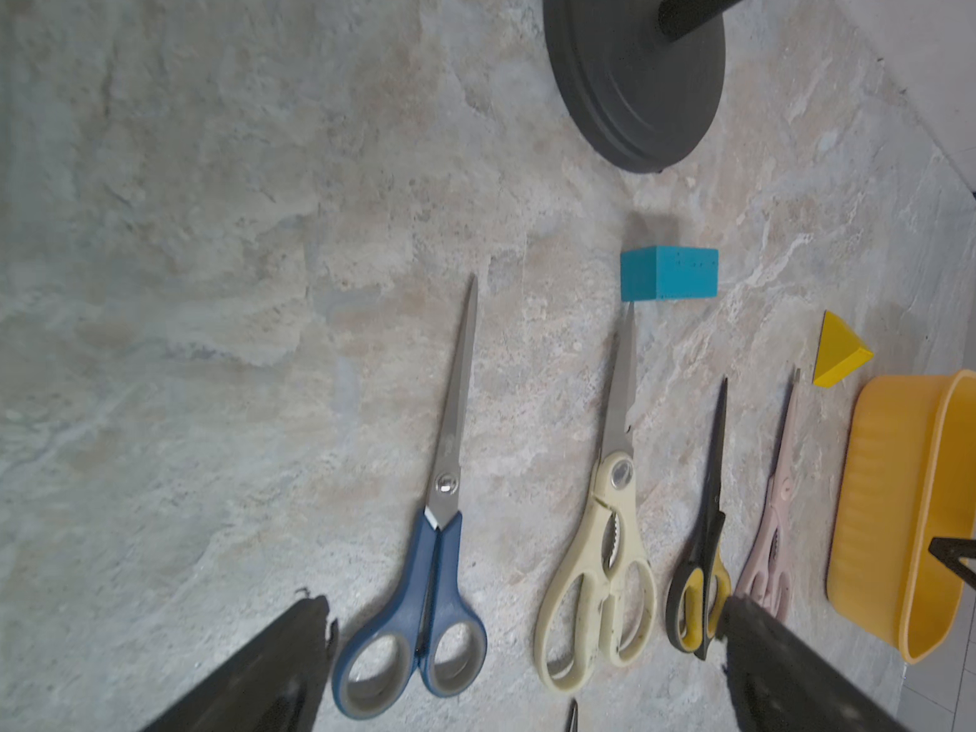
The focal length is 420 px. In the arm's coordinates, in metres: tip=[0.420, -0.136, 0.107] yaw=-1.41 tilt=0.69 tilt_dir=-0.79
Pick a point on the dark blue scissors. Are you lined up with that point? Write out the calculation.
Dark blue scissors: pixel (426, 608)
Where the gripper would land if lowered vertically: (404, 488)
Gap right in the picture ≈ 0.007 m
Gap up in the picture ≈ -0.050 m
Picture right, in the arm's axes = (cos(yaw), sin(yaw)) = (cos(-1.41), sin(-1.41)) = (0.160, -0.987)
Picture up, in the arm's axes = (-sin(yaw), cos(yaw)) = (0.987, 0.160)
Move = gap right × picture right + gap up × picture up = 0.007 × (0.160, -0.987) + (-0.050) × (0.987, 0.160) = (-0.048, -0.015) m
Target = tip + move = (0.420, -0.136) + (-0.048, -0.015) = (0.372, -0.151) m
Length of the move = √((-0.048)² + (-0.015)²) = 0.050 m
Lined up (within 0.02 m)? 0.050 ≥ 0.02, so no
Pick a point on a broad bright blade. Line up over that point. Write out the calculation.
Broad bright blade: pixel (447, 464)
Where the gripper would land if lowered vertically: (404, 488)
Gap right in the picture ≈ 0.016 m
Gap up in the picture ≈ 0.007 m
Picture right, in the arm's axes = (cos(yaw), sin(yaw)) = (cos(-1.41), sin(-1.41)) = (0.160, -0.987)
Picture up, in the arm's axes = (-sin(yaw), cos(yaw)) = (0.987, 0.160)
Move = gap right × picture right + gap up × picture up = 0.016 × (0.160, -0.987) + 0.007 × (0.987, 0.160) = (0.009, -0.015) m
Target = tip + move = (0.420, -0.136) + (0.009, -0.015) = (0.429, -0.151) m
Length of the move = √(0.009² + (-0.015)²) = 0.017 m
Lined up before moving (within 0.02 m)? 0.017 < 0.02, so yes
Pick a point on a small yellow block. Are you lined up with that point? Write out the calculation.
Small yellow block: pixel (842, 355)
Where the gripper would land if lowered vertically: (404, 488)
Gap right in the picture ≈ 0.347 m
Gap up in the picture ≈ 0.041 m
Picture right, in the arm's axes = (cos(yaw), sin(yaw)) = (cos(-1.41), sin(-1.41)) = (0.160, -0.987)
Picture up, in the arm's axes = (-sin(yaw), cos(yaw)) = (0.987, 0.160)
Move = gap right × picture right + gap up × picture up = 0.347 × (0.160, -0.987) + 0.041 × (0.987, 0.160) = (0.096, -0.336) m
Target = tip + move = (0.420, -0.136) + (0.096, -0.336) = (0.516, -0.472) m
Length of the move = √(0.096² + (-0.336)²) = 0.349 m
Lined up (within 0.02 m)? 0.349 ≥ 0.02, so no
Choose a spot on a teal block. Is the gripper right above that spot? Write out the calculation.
Teal block: pixel (664, 272)
Where the gripper would land if lowered vertically: (404, 488)
Gap right in the picture ≈ 0.121 m
Gap up in the picture ≈ 0.087 m
Picture right, in the arm's axes = (cos(yaw), sin(yaw)) = (cos(-1.41), sin(-1.41)) = (0.160, -0.987)
Picture up, in the arm's axes = (-sin(yaw), cos(yaw)) = (0.987, 0.160)
Move = gap right × picture right + gap up × picture up = 0.121 × (0.160, -0.987) + 0.087 × (0.987, 0.160) = (0.105, -0.106) m
Target = tip + move = (0.420, -0.136) + (0.105, -0.106) = (0.525, -0.242) m
Length of the move = √(0.105² + (-0.106)²) = 0.149 m
Lined up (within 0.02 m)? 0.149 ≥ 0.02, so no
